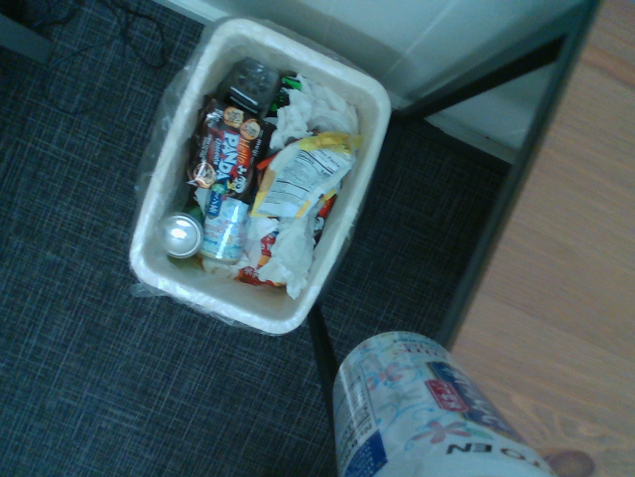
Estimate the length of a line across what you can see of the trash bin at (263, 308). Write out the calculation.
Real size ≈ 21.9 cm
Edges: (164, 139), (354, 220)
Size in the image = sqrt((354 - 164)^2 + (220 - 139)^2) = 207 px
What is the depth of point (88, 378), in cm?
101.9
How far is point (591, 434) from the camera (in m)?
0.36
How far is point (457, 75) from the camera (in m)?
0.67
